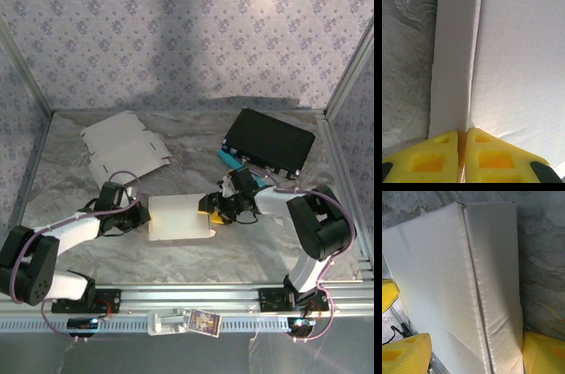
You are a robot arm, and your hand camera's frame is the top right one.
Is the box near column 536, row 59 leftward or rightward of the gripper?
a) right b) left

a)

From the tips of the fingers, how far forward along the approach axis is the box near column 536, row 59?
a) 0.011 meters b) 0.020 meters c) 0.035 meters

c)

